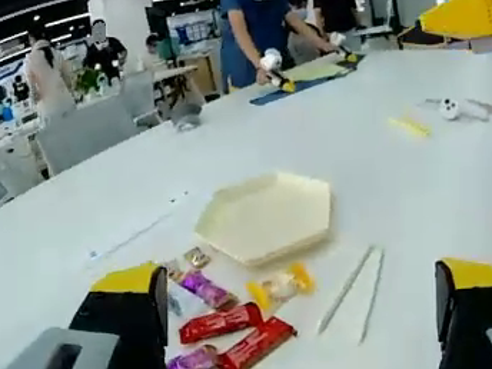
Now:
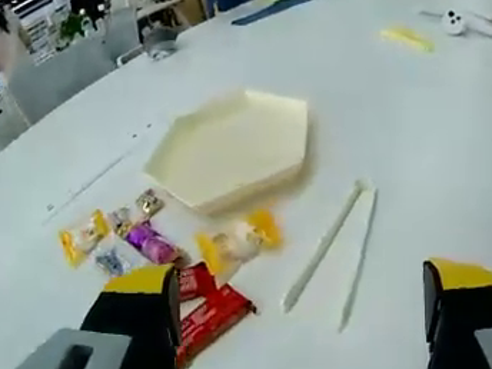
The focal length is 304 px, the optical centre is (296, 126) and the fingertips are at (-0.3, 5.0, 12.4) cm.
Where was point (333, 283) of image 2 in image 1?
[353, 314]
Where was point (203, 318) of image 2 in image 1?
[256, 340]
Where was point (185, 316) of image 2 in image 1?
[242, 340]
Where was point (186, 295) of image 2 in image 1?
[240, 324]
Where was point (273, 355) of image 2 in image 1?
[311, 364]
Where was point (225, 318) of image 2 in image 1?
[273, 340]
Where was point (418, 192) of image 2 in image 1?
[415, 251]
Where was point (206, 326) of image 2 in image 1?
[259, 346]
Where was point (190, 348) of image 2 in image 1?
[246, 362]
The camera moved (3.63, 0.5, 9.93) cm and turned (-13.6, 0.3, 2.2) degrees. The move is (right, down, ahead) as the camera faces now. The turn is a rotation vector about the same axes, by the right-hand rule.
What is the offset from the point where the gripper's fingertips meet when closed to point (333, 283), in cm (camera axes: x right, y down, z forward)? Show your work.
In image 1: (353, 314)
Lens distortion: too large to triangulate
Depth ≈ 21.0 cm
Right of the camera ≈ 2.8 cm
Down from the camera ≈ 12.1 cm
From the fingertips = (right, down, depth) − fingertips = (2.8, 12.1, 21.0) − (-0.3, 5.0, 12.4) = (3.1, 7.1, 8.6) cm
If I closed now, would that point be between the fingertips? no
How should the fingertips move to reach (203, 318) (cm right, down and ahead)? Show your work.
In image 1: (256, 340)
Lens distortion: too large to triangulate
Depth ≈ 18.7 cm
Right of the camera ≈ -7.0 cm
Down from the camera ≈ 14.4 cm
From the fingertips = (right, down, depth) − fingertips = (-7.0, 14.4, 18.7) − (-0.3, 5.0, 12.4) = (-6.7, 9.4, 6.3) cm
If I closed now, would that point be between the fingertips? no
